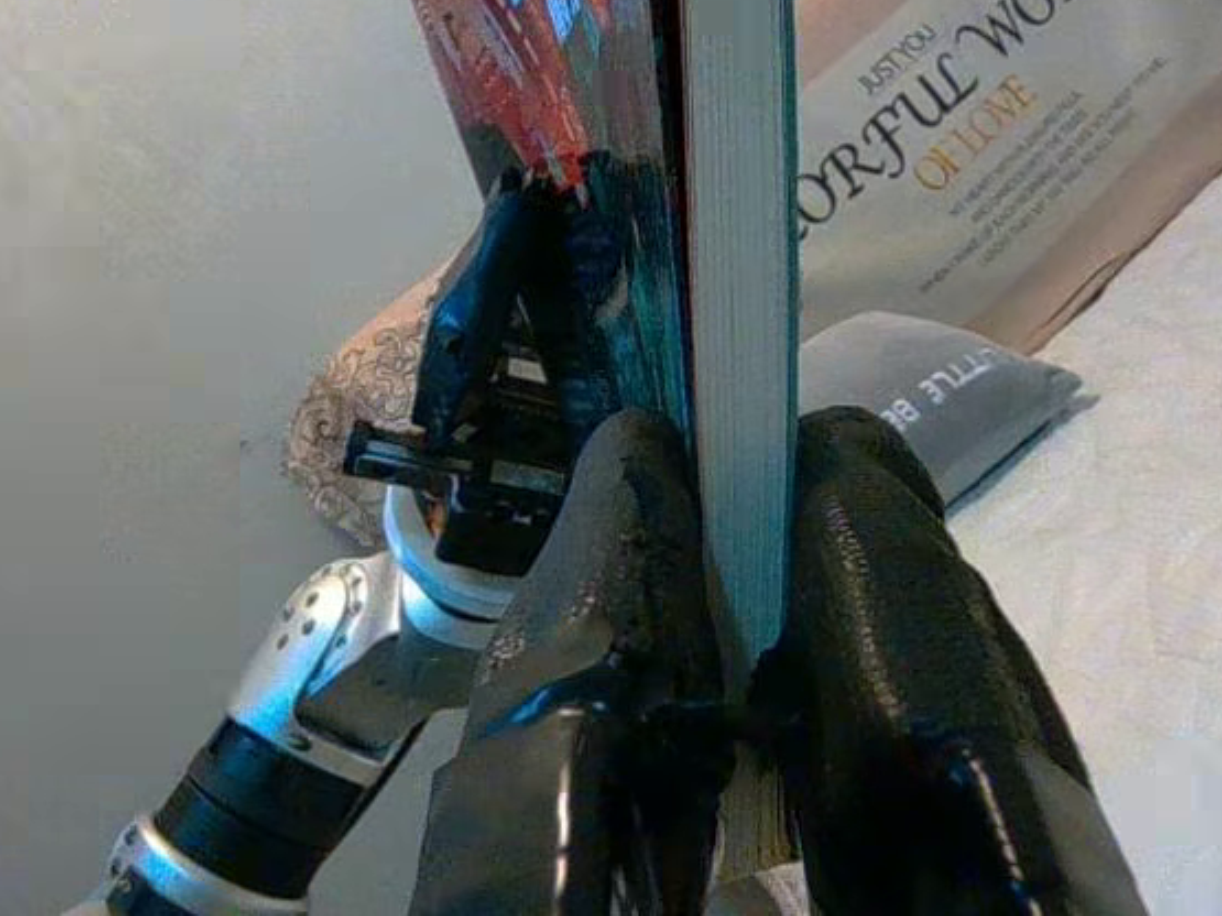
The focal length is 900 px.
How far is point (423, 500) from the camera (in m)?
0.249
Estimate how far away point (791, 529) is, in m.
0.072
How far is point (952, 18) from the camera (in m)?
1.044
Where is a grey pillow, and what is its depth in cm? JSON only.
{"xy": [963, 397], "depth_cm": 74.2}
